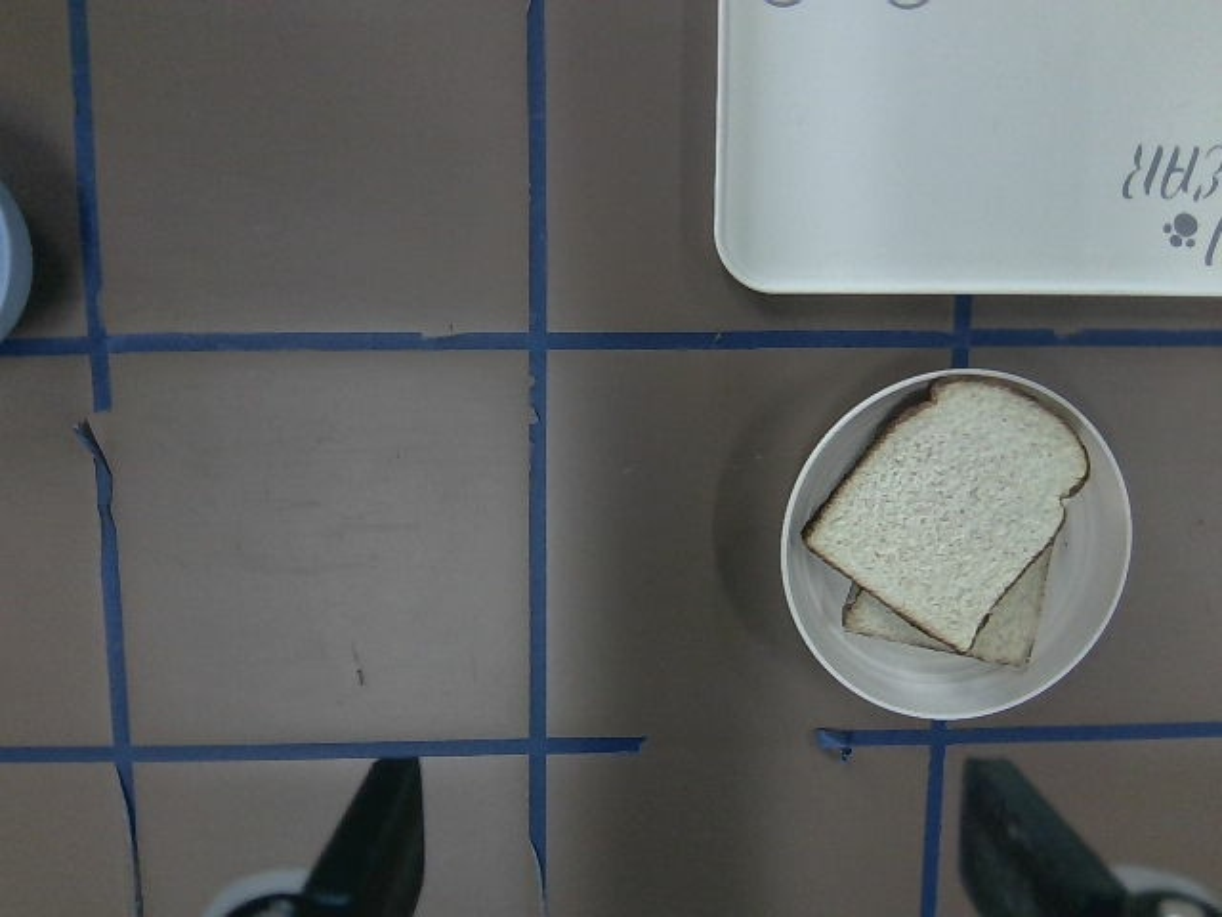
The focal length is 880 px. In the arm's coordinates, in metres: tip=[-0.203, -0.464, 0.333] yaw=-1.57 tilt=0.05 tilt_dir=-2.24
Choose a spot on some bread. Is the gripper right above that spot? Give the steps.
Bread: at (948, 505)
Where the gripper would land: (613, 481)
Error right in the picture ≈ 0.179 m
Error up in the picture ≈ -0.012 m
Picture right, in the arm's axes = (cos(yaw), sin(yaw)) = (cos(-1.57), sin(-1.57)) = (0.001, -1.000)
Picture up, in the arm's axes = (-sin(yaw), cos(yaw)) = (1.000, 0.001)
Move = error right · picture right + error up · picture up = 0.179 · (0.001, -1.000) + (-0.012) · (1.000, 0.001) = (-0.012, -0.179) m
Target = tip + move = (-0.203, -0.464) + (-0.012, -0.179) = (-0.215, -0.643) m
Distance to move = √((-0.012)² + (-0.179)²) = 0.179 m
Lined up (within 0.02 m)? 0.179 ≥ 0.02, so no
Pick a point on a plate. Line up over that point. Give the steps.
Plate: at (905, 679)
Where the gripper would land: (613, 481)
Error right in the picture ≈ 0.165 m
Error up in the picture ≈ -0.116 m
Picture right, in the arm's axes = (cos(yaw), sin(yaw)) = (cos(-1.57), sin(-1.57)) = (0.001, -1.000)
Picture up, in the arm's axes = (-sin(yaw), cos(yaw)) = (1.000, 0.001)
Move = error right · picture right + error up · picture up = 0.165 · (0.001, -1.000) + (-0.116) · (1.000, 0.001) = (-0.116, -0.165) m
Target = tip + move = (-0.203, -0.464) + (-0.116, -0.165) = (-0.319, -0.629) m
Distance to move = √((-0.116)² + (-0.165)²) = 0.202 m
Lined up already (within 0.02 m)? 0.202 ≥ 0.02, so no
